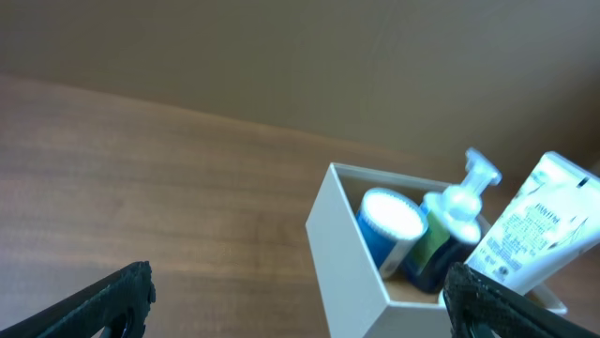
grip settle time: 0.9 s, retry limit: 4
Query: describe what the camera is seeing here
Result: A white open-top box holding a white tube, a pump bottle and a blue and white container sits on a brown wood-look surface, with dark gripper fingers at the bottom of the frame.
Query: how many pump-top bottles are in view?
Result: There is one pump-top bottle.
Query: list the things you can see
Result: A white box, a white tube, a pump bottle, a blue and white container, a brown wood-look surface and two dark gripper fingers.
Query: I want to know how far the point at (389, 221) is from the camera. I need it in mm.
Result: About 344 millimeters.
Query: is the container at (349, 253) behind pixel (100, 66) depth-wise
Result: No.
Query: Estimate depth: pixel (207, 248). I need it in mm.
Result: About 340 millimeters.
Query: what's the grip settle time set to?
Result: 0.9 s
